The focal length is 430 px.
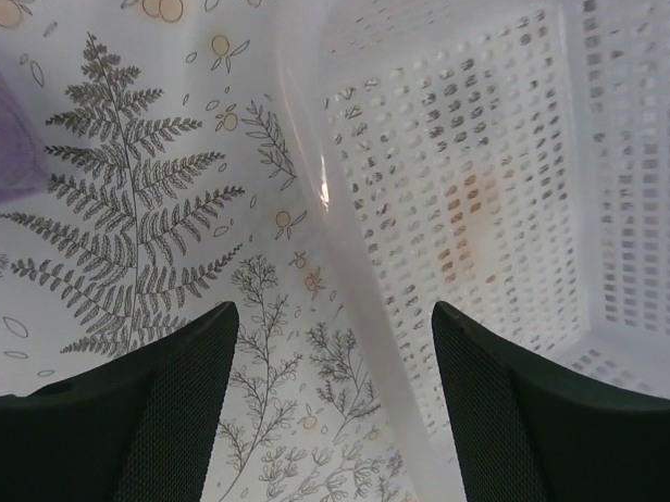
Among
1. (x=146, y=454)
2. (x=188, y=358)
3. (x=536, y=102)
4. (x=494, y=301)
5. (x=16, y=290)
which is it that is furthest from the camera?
(x=494, y=301)

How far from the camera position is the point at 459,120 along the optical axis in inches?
10.29

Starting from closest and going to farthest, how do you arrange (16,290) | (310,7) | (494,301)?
(16,290)
(310,7)
(494,301)

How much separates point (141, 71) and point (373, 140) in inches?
4.73

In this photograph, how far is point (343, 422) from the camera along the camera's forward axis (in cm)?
28.5

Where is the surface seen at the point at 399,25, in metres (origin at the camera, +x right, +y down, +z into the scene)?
(0.035, -0.121, 0.229)

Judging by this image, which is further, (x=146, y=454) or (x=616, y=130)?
(x=616, y=130)

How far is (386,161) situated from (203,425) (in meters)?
0.179

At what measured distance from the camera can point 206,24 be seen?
0.625 feet

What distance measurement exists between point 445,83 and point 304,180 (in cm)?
10.4

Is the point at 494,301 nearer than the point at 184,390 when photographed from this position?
No

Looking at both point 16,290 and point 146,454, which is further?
point 16,290

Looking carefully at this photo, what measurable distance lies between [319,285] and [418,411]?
0.447 ft

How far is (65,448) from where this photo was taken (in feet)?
0.186

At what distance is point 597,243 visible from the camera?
13.89 inches

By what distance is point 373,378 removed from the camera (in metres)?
0.286

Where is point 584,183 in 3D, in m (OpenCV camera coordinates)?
(0.192, -0.052, 0.326)

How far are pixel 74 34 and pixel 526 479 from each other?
0.212 metres

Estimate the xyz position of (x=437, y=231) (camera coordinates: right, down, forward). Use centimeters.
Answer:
(6.7, -1.2, 27.7)

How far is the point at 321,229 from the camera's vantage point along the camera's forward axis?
24.1 cm

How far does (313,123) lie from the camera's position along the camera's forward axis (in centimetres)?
22.3

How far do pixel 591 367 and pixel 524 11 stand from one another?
0.312m

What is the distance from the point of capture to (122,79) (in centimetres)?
18.3
